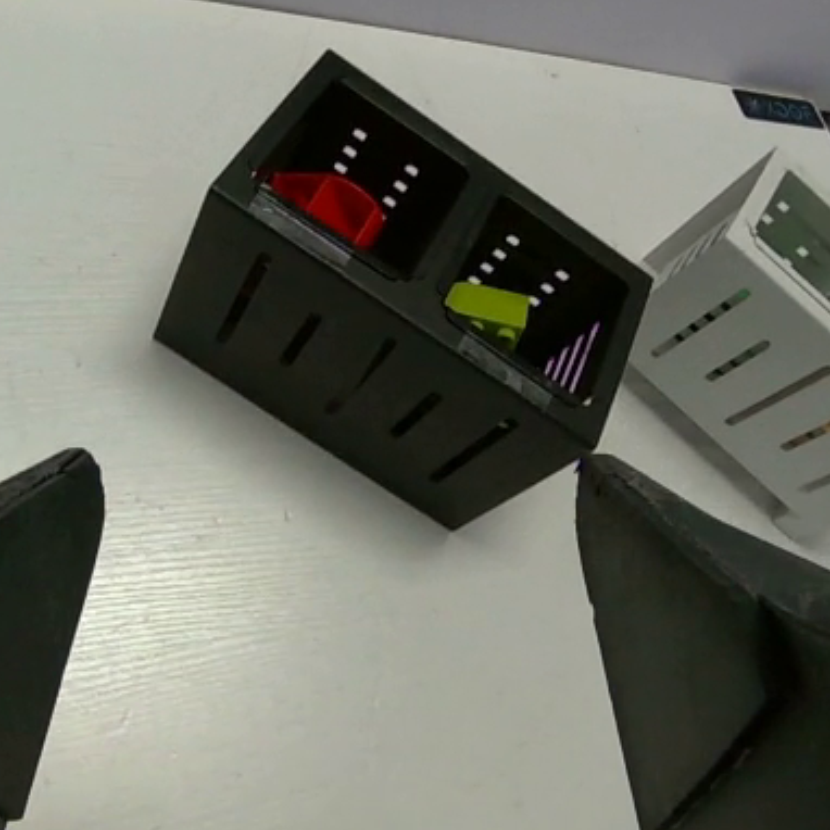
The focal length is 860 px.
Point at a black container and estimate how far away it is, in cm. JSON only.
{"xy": [331, 329], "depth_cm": 36.8}
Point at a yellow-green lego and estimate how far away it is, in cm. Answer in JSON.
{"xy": [496, 311], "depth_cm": 42.1}
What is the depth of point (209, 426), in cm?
42.9
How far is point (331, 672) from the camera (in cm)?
40.0
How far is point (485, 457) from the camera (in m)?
0.389
